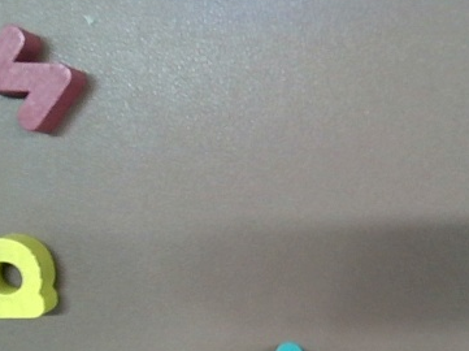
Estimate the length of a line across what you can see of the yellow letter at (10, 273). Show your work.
True span ≈ 2.6 cm
Endpoints: (7, 236), (14, 319)
Apparent span = √((14 − 7)² + (319 − 236)²) = 83 px
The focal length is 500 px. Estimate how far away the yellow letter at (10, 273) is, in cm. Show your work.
Depth = focal length × true span / apparent span = 500 × 2.6 / 83 = 15.7 cm
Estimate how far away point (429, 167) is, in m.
0.14
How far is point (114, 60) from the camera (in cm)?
14.6
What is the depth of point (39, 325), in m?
0.16
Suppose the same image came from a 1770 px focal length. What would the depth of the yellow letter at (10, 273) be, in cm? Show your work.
Depth = focal length × true span / apparent span = 1770 × 2.6 / 83 = 55.4 cm
